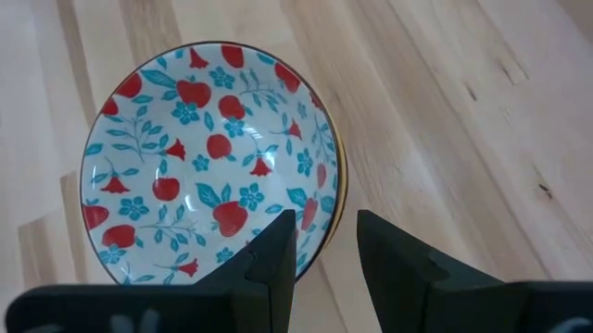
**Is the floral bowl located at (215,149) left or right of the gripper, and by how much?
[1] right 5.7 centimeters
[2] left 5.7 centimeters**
2

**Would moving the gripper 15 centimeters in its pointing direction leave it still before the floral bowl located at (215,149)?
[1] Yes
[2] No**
2

